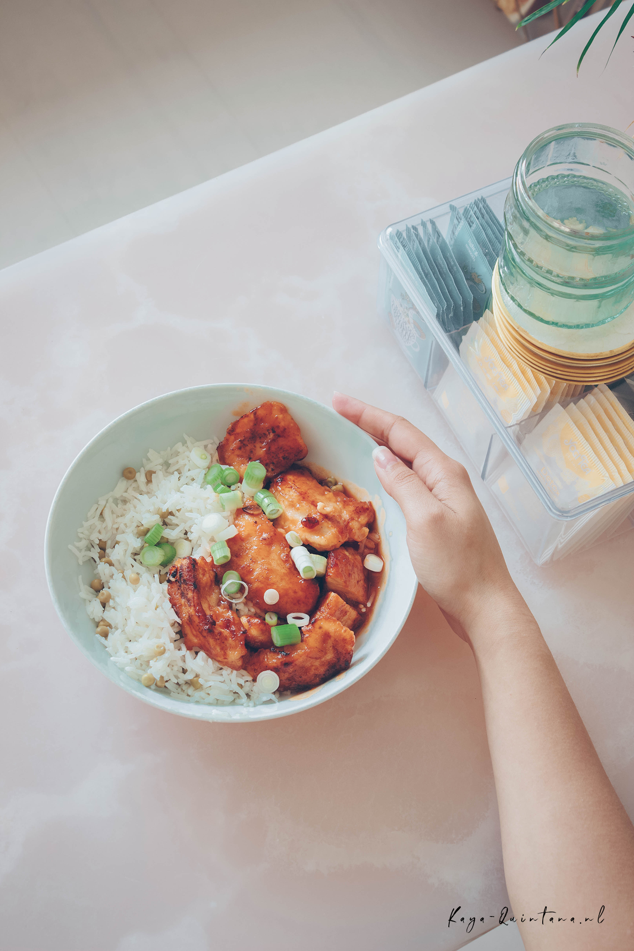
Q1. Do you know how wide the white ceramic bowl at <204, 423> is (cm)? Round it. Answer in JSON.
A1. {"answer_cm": 19}

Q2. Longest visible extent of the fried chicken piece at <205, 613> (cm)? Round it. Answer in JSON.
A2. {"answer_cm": 6}

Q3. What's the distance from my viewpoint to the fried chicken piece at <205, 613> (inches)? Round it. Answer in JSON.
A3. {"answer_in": 19}

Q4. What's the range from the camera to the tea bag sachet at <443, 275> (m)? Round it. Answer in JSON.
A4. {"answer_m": 0.54}

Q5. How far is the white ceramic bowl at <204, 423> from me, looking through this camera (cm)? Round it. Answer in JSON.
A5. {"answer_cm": 54}

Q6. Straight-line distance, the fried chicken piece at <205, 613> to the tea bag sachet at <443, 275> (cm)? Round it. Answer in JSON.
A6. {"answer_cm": 22}

